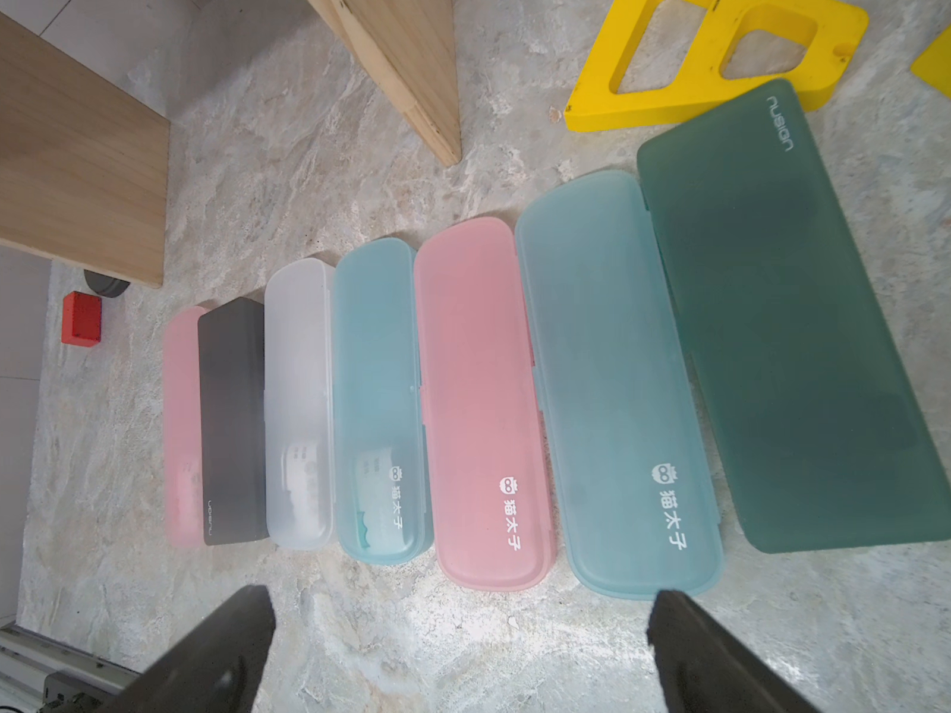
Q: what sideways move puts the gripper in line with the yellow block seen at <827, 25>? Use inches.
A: Right 6.9 inches
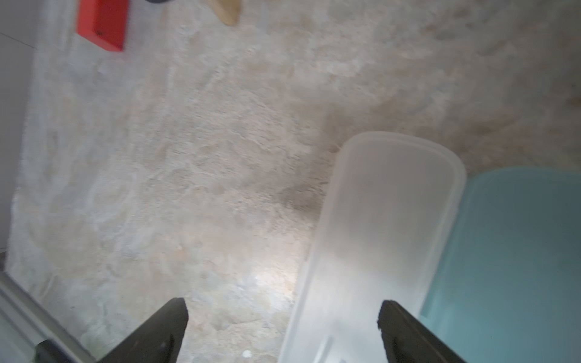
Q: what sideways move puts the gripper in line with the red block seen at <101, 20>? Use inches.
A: Left 7.3 inches
